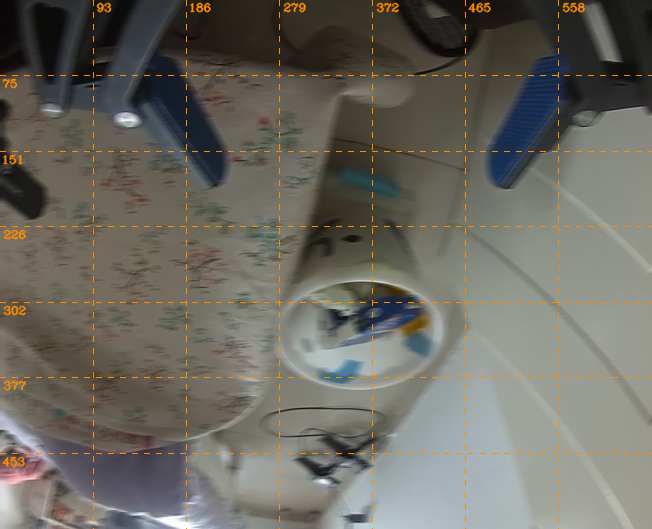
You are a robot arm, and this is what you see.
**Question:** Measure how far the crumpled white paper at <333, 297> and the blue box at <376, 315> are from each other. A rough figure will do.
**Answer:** Roughly 0.05 m.

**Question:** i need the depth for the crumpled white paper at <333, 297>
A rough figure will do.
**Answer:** Roughly 0.31 m.

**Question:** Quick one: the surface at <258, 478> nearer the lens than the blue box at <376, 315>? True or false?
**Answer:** False.

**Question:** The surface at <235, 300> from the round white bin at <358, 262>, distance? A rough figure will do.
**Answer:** Roughly 0.12 m.

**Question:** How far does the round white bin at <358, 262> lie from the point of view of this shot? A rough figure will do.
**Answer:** Roughly 0.30 m.

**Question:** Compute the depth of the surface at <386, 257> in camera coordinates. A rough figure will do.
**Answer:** Roughly 0.31 m.

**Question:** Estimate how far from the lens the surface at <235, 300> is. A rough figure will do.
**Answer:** Roughly 0.29 m.

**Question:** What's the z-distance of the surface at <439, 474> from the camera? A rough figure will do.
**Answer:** Roughly 0.59 m.

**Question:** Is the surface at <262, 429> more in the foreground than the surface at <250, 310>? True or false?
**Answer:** False.

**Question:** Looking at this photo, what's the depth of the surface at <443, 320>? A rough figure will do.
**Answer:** Roughly 0.30 m.

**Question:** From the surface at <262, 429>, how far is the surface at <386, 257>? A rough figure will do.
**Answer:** Roughly 1.09 m.

